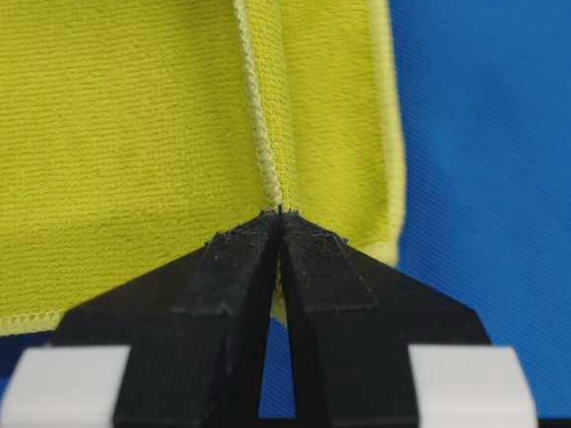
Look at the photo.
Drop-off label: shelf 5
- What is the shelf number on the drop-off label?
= The drop-off label says shelf 5.
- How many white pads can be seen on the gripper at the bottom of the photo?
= There are two white pads.
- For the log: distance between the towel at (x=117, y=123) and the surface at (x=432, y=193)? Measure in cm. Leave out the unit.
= 9.3
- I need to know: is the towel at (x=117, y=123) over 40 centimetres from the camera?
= no
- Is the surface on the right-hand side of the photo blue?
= Yes, the surface on the right is blue.
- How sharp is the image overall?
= Slightly soft and low-resolution.
